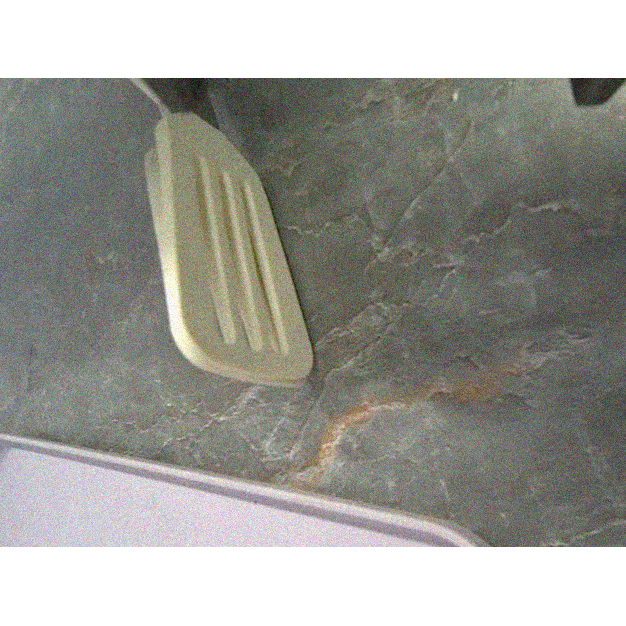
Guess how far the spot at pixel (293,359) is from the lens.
7.3 inches.

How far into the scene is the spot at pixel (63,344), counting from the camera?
12.9 inches.

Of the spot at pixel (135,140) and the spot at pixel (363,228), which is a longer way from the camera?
The spot at pixel (135,140).

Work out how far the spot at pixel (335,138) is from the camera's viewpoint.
7.5 inches.

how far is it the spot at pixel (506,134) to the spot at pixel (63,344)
10.7 inches.

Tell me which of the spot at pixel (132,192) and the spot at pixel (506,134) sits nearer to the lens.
The spot at pixel (506,134).

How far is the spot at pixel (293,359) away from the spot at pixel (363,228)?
1.9 inches.

